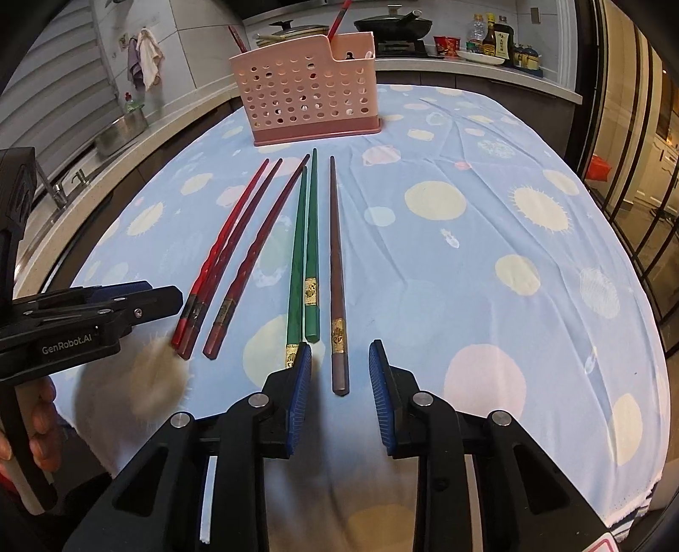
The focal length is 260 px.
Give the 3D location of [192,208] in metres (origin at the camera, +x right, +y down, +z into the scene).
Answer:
(-0.167, -0.087, 0.254)

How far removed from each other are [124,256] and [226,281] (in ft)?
0.59

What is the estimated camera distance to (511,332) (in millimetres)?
124

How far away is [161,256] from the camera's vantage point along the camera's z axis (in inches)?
8.35

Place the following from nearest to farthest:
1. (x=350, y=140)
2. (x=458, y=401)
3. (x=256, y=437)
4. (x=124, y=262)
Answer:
(x=256, y=437)
(x=458, y=401)
(x=124, y=262)
(x=350, y=140)

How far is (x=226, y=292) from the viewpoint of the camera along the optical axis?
0.17 meters

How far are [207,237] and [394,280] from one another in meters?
0.17

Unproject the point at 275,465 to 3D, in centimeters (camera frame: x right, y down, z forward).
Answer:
(-3.1, 8.5, 10.1)

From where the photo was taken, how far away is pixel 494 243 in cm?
16.4

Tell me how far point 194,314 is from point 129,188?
55.3 centimetres

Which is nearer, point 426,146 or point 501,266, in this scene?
point 501,266

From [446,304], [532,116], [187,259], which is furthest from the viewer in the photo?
[532,116]

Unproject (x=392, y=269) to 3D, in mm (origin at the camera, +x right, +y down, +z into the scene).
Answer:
(32, -10, 162)

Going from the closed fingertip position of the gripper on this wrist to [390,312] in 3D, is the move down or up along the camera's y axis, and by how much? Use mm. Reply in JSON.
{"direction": "up", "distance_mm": 21}

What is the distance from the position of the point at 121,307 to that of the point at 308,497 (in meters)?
0.13

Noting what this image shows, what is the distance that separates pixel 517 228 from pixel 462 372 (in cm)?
13.0

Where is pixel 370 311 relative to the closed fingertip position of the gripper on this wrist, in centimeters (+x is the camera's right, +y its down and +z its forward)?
(1.5, -2.2, 1.7)

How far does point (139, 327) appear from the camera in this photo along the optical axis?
163mm

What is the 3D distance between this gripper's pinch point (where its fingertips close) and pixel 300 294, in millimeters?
50

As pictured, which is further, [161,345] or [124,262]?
[124,262]

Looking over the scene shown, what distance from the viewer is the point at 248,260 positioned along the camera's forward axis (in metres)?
0.18

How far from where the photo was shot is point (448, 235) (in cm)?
17.4

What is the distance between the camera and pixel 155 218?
0.26m

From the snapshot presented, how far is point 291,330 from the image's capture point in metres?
0.14

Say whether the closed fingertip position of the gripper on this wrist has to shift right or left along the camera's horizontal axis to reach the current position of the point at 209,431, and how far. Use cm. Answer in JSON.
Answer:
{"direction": "left", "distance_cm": 4.3}

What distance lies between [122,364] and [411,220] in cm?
25.0

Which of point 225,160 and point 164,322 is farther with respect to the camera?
point 225,160
